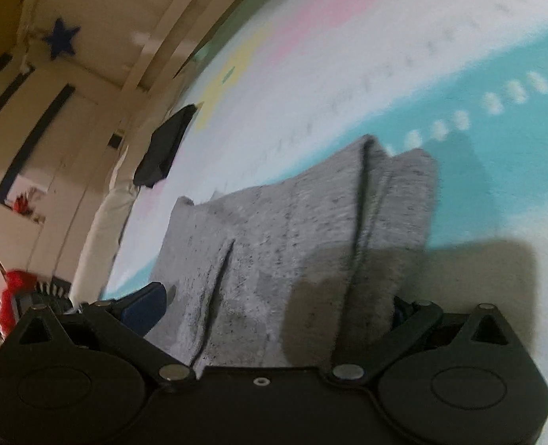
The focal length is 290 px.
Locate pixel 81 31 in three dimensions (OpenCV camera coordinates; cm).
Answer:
(-98.4, -99.2, 103.5)

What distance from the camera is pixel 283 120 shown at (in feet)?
0.95

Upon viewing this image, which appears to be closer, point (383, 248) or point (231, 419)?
point (231, 419)

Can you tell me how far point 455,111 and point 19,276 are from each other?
1219mm

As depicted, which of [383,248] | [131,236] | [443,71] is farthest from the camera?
[131,236]

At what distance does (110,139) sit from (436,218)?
1.49 metres

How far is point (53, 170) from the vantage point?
1.03 meters

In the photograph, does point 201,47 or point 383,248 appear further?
point 201,47

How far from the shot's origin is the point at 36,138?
1004mm

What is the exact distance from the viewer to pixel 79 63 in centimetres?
120.7

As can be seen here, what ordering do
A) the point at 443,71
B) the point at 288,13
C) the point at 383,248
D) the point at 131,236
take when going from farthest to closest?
the point at 131,236 → the point at 288,13 → the point at 443,71 → the point at 383,248

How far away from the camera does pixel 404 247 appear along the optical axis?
11.4 centimetres

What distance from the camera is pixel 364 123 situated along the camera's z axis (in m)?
0.19

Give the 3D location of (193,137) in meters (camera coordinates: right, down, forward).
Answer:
(-0.171, -0.182, 0.599)

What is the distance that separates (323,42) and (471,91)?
0.22 metres

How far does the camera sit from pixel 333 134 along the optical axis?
0.691ft

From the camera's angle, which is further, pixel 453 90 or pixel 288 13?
pixel 288 13

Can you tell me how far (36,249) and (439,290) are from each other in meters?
1.27

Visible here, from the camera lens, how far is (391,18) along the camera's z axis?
0.20 metres

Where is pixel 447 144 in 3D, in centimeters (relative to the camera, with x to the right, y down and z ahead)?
(8.8, -3.9, 12.6)

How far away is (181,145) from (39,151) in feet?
3.03

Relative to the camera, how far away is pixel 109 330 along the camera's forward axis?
7.2cm

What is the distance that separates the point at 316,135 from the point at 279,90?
0.453ft
